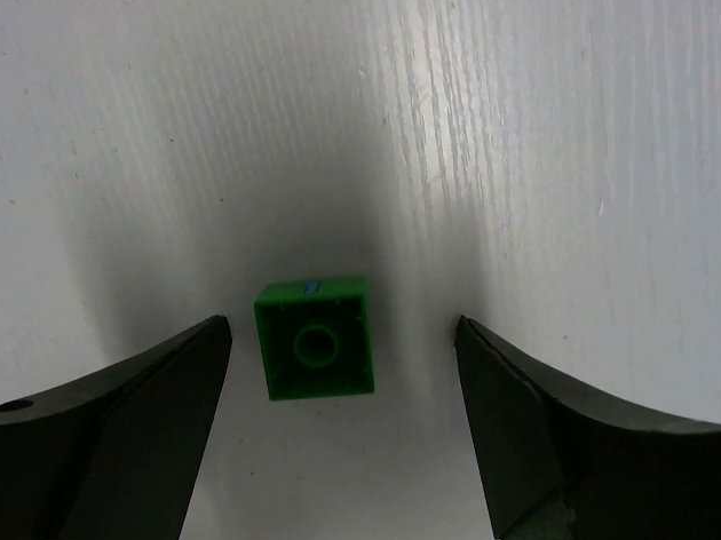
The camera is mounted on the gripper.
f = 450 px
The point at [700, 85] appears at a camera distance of 0.13 m.
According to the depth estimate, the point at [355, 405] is 0.16 m from the camera.
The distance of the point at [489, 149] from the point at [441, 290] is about 0.05 m.
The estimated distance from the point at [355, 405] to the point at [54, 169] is 0.12 m.
